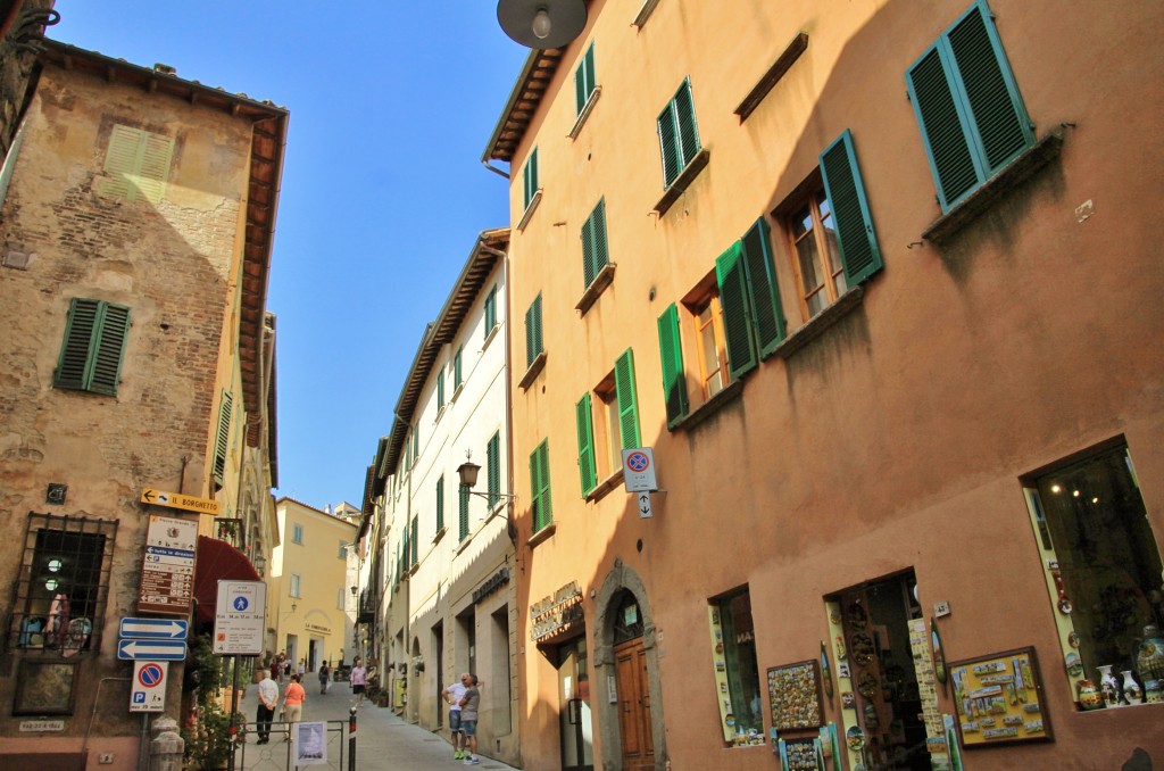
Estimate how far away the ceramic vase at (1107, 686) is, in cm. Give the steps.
Endpoints: (1106, 664), (1114, 707)
True size: about 27.7 cm
Size in the image = sqrt((1114 - 1106)^2 + (707 - 664)^2) = 44 px
Focal length: about 920 px
Distance from the camera = focal length * true size / size in the image = 920 * 27.7 / 44 = 579.2 cm
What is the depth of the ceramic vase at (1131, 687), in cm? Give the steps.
Endpoints: (1128, 670), (1135, 705)
True size: about 22.6 cm
Size in the image = sqrt((1135 - 1128)^2 + (705 - 670)^2) = 36 px
Distance from the camera = focal length * true size / size in the image = 920 * 22.6 / 36 = 577.6 cm
